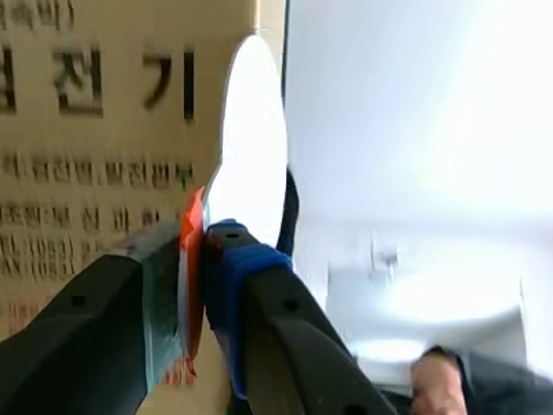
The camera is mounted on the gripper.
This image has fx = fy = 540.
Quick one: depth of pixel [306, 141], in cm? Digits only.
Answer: 213.6
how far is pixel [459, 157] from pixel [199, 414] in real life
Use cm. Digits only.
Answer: 207.6
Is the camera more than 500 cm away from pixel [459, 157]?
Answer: no
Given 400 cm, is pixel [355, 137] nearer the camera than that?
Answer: yes
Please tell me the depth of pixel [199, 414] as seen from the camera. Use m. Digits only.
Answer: 0.187
